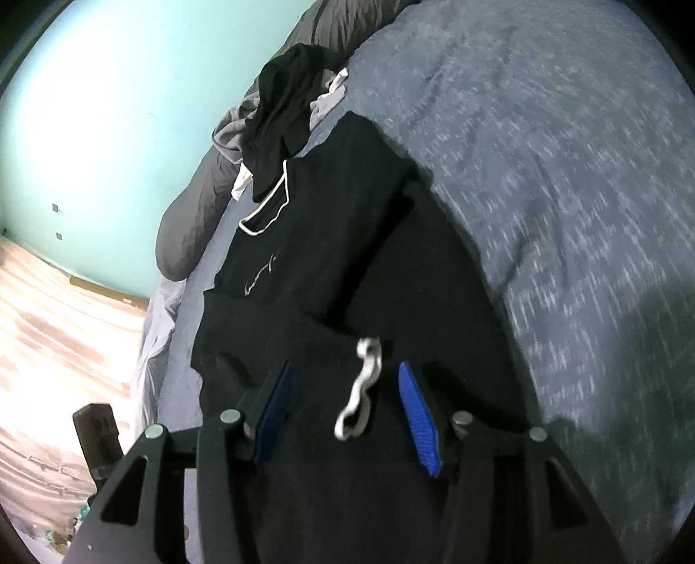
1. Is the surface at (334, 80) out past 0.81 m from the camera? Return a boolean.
false
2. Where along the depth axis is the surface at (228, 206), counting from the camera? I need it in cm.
The surface at (228, 206) sits about 87.7 cm away.
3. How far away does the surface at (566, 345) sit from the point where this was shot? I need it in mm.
83 mm or so.
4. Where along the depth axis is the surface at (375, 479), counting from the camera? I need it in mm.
I'd estimate 116 mm.
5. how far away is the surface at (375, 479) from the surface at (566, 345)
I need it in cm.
Estimated: 11.2 cm.
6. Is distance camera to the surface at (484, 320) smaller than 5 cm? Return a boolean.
false
